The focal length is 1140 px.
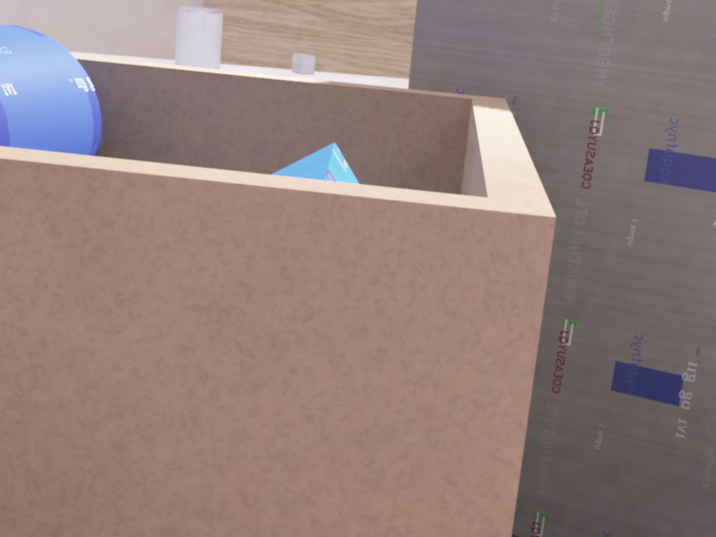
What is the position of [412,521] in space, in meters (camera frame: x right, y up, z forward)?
(0.011, -0.049, 0.219)

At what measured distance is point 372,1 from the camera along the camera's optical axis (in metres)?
3.209

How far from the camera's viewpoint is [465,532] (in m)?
0.219

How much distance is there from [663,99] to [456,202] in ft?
0.676

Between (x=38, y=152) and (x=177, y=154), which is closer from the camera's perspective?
(x=38, y=152)

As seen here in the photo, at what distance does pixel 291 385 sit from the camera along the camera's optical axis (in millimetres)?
214

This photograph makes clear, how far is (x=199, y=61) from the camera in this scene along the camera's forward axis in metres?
1.841

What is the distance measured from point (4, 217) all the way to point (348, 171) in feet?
0.386

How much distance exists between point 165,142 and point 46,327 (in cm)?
19.0

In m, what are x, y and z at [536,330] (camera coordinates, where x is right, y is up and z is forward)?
(0.033, -0.011, 0.208)

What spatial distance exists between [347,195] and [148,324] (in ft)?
0.148

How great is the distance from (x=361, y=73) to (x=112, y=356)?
3.109 metres

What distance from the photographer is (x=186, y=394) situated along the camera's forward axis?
0.710 feet

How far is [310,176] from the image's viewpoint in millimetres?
293

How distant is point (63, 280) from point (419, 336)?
67 millimetres

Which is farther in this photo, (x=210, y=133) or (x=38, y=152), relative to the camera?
(x=210, y=133)

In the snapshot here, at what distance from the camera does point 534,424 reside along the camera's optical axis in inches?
17.02

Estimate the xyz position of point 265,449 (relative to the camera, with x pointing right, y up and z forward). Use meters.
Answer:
(-0.018, -0.035, 0.218)

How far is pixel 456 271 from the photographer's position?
206 mm

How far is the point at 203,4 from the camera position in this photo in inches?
141.74

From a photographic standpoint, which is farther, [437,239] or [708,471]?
[708,471]
